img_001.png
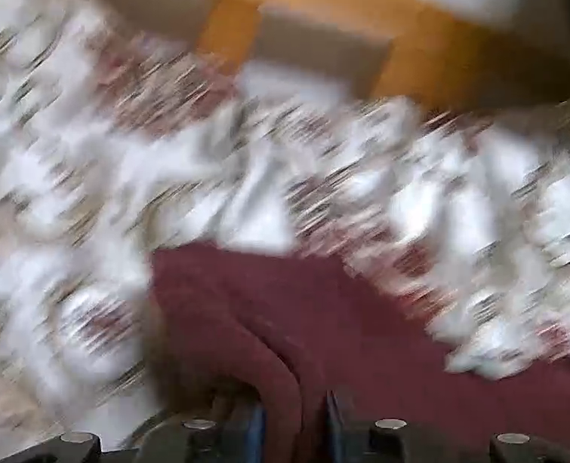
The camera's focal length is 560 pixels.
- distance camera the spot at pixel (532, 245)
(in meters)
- 0.426 m
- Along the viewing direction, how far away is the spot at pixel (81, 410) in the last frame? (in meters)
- 0.229 m
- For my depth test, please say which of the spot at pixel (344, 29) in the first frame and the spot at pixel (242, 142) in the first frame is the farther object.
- The spot at pixel (344, 29) in the first frame
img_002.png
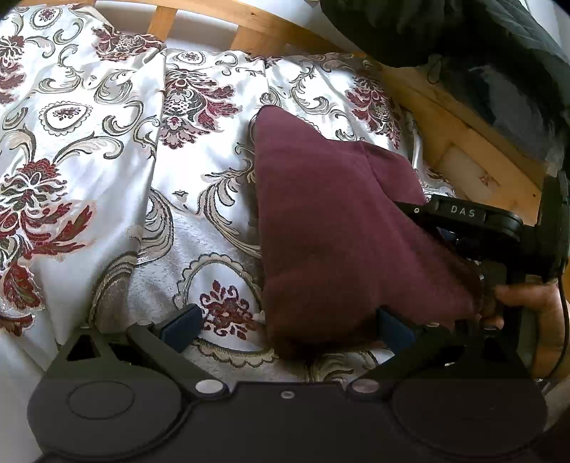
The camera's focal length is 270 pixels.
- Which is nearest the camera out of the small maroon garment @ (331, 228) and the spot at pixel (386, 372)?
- The spot at pixel (386, 372)
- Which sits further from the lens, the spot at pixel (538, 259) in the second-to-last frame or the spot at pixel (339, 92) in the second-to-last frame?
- The spot at pixel (339, 92) in the second-to-last frame
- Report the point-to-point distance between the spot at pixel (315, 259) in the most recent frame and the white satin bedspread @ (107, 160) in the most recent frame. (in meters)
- 0.195 m
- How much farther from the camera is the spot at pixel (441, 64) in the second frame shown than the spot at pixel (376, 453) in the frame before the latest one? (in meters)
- 0.276 m
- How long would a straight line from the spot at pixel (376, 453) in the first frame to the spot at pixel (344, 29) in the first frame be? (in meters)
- 0.502 m
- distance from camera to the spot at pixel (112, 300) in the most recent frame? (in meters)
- 0.105 m
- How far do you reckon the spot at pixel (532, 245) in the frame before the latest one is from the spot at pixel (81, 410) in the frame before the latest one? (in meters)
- 0.357 m
